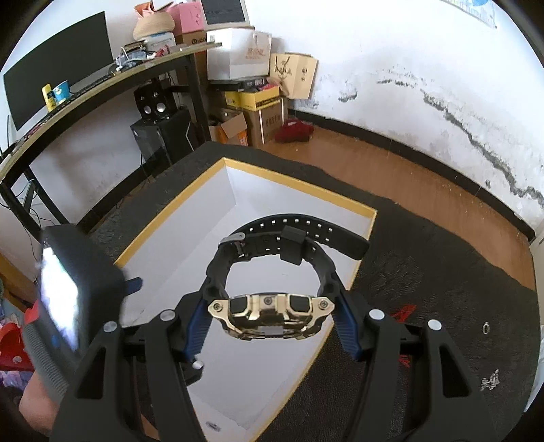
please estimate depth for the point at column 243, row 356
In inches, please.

It's about 8.9in away.

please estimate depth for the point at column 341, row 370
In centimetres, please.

20.7cm from the camera.

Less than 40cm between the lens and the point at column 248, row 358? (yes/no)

yes

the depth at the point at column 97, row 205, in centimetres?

Maybe 95.6cm.

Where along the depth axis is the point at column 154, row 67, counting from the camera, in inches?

19.3in or so.

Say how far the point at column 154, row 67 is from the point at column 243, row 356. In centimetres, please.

Straight line: 86.5cm.

